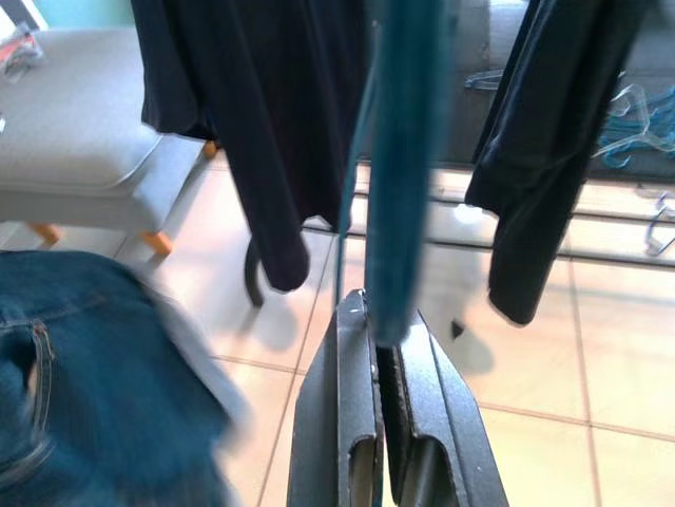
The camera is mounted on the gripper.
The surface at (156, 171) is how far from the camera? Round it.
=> The z-distance from the camera to the surface at (156, 171) is 0.88 m.
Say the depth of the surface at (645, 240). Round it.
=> The surface at (645, 240) lies at roughly 1.06 m from the camera.
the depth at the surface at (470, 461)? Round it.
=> The surface at (470, 461) has a depth from the camera of 0.06 m.
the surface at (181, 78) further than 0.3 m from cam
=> Yes.
